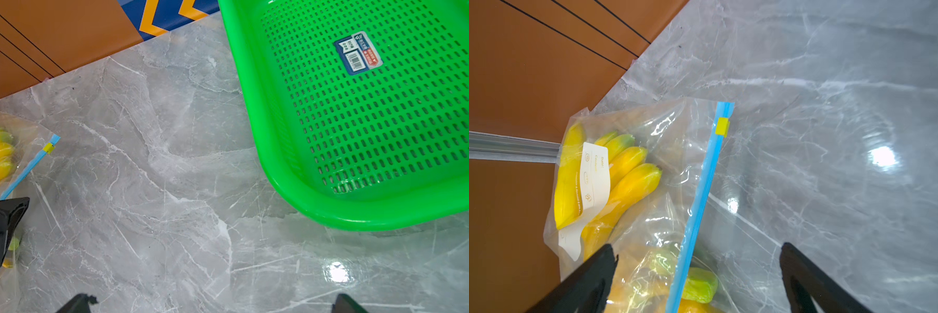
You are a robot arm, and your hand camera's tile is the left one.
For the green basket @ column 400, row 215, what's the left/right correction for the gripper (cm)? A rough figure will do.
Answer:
right by 11
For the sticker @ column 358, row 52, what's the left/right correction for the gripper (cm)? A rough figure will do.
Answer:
right by 17
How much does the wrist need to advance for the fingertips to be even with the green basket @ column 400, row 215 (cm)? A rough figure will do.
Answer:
5
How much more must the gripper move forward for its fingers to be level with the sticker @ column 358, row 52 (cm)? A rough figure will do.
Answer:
25
